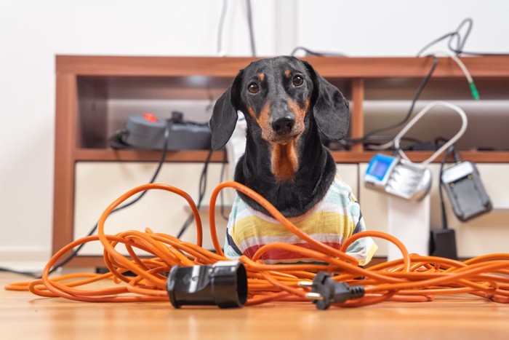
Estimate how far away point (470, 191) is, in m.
1.472
